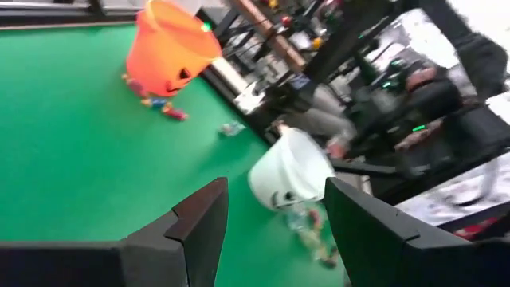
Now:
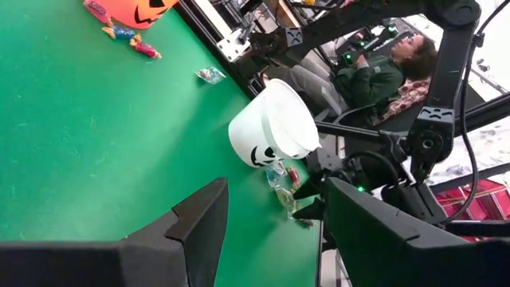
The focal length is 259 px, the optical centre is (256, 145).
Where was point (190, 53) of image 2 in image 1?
[211, 111]
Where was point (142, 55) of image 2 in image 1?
[172, 119]
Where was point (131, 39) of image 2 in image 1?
[164, 106]
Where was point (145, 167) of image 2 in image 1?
hidden
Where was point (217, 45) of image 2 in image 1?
[234, 100]
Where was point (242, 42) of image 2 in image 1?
[257, 94]
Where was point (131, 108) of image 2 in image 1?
[164, 166]
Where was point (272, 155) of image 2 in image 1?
[292, 198]
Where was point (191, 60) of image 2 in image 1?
[214, 118]
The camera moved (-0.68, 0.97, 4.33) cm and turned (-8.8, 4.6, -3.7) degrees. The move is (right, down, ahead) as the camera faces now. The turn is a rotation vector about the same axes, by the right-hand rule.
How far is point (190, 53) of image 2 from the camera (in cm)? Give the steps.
Match in image 1: (211, 111)
Lens distortion: small
Without the rotation = (211, 111) rotated by (8.8, -4.6, 3.7) degrees = (191, 65)
Shift in y = 65 - 53 = 12 px
Pixels from centre = 65 - 145 = -80 px
Depth = (focal length * move down - pixels from centre * move ahead) / shift = (259 * 0.97 - (-80) * 4.33) / 12 = (251.23 - (-346.4)) / 12 = 597.63 / 12 = 49.8 cm
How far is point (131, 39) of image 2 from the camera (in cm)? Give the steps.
Match in image 1: (164, 106)
Lens distortion: small
Without the rotation = (164, 106) rotated by (8.8, -4.6, 3.7) degrees = (140, 55)
Shift in y = 55 - 39 = 16 px
Pixels from centre = 55 - 145 = -90 px
Depth = (focal length * move down - pixels from centre * move ahead) / shift = (259 * 0.97 - (-90) * 4.33) / 16 = (251.23 - (-389.7)) / 16 = 640.93 / 16 = 40.1 cm
